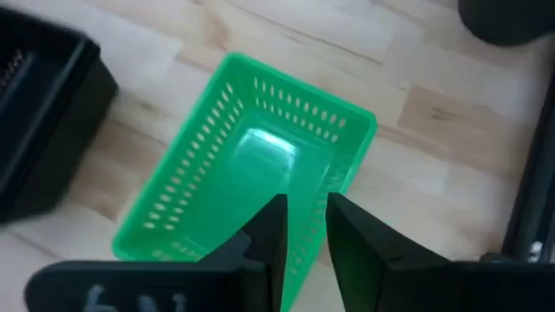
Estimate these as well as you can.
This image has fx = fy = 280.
> Straight-line distance, the spot at <519, 242> to the spot at <285, 179> (cm)?
roughly 18.0 centimetres
> Straight-line distance, the spot at <90, 139> to the spot at <228, 263> (cm)?
roughly 25.7 centimetres
> Straight-line distance, the spot at <185, 17> to the spot at <538, 127> (cm)?
roughly 34.3 centimetres
